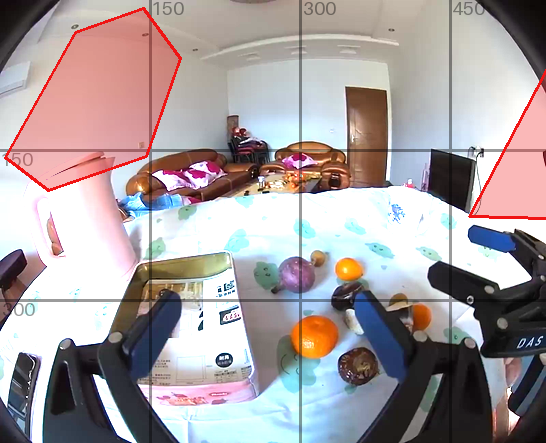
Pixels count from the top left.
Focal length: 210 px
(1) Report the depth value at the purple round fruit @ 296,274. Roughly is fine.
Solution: Approximately 25 centimeters.
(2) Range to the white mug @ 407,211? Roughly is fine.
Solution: Approximately 37 centimeters.
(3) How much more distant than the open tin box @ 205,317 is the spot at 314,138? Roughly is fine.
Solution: Approximately 367 centimeters.
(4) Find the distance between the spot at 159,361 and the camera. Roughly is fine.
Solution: Approximately 17 centimeters.
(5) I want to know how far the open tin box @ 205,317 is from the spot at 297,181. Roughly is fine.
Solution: Approximately 201 centimeters.
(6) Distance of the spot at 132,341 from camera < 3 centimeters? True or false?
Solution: False.
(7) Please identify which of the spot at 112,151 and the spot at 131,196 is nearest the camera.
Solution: The spot at 131,196.
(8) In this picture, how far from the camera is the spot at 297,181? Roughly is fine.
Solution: Approximately 210 centimeters.
